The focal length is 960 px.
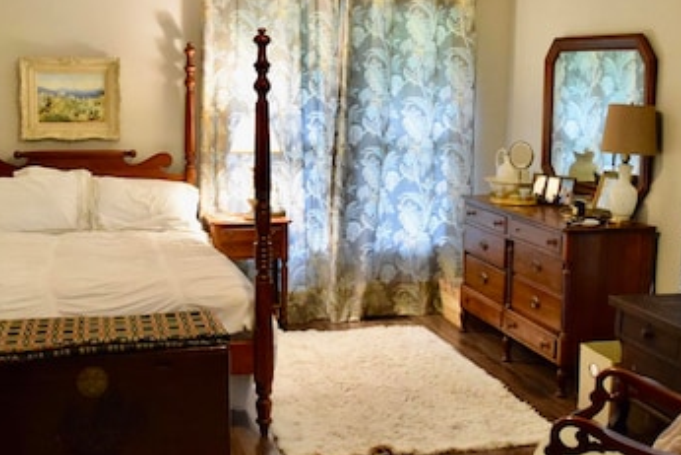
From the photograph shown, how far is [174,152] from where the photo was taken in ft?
20.2

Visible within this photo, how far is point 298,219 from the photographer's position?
6.27 m

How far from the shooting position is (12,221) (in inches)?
213

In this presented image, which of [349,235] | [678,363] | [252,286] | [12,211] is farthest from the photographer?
[349,235]

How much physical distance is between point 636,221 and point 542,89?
1428 millimetres

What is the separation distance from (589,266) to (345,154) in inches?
79.1

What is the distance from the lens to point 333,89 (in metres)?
6.24

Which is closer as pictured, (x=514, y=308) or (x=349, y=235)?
(x=514, y=308)

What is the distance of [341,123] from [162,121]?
1146 mm

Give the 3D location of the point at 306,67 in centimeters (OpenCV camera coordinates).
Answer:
(-22, -102, 619)

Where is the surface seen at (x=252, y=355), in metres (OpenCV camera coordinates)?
(-0.39, 0.57, 4.25)

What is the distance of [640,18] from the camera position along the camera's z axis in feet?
16.8

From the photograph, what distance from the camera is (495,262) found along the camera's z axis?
5668mm

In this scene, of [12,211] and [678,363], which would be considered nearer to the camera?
[678,363]

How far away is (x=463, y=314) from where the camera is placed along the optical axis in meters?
6.17

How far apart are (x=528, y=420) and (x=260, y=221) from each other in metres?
1.57

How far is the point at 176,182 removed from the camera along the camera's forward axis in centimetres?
592

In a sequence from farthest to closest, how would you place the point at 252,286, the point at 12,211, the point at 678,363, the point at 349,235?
the point at 349,235, the point at 12,211, the point at 252,286, the point at 678,363

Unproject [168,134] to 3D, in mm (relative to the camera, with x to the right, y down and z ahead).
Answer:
(-1095, -587, 6137)

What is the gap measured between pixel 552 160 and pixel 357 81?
4.43ft

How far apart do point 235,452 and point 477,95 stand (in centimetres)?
342

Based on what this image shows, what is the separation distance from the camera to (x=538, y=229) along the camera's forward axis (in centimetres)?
512

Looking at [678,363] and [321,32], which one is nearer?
[678,363]
